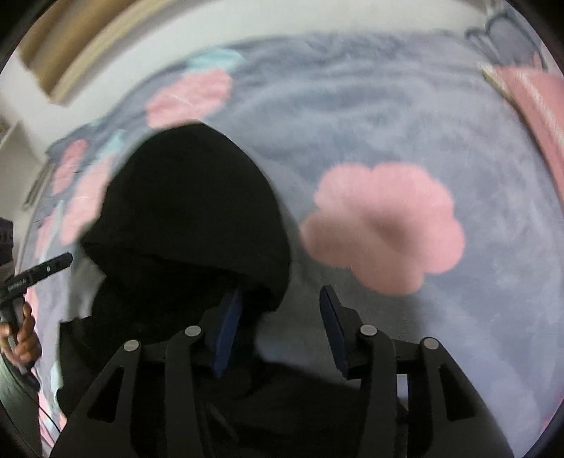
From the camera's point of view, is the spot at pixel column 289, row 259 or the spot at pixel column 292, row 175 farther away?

spot at pixel column 292, row 175

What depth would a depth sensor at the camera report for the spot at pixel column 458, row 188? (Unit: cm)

16

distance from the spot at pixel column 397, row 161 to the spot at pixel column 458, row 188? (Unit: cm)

7

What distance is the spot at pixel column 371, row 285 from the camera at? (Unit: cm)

15

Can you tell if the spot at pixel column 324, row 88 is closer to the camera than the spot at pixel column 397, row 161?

no

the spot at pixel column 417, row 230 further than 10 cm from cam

yes

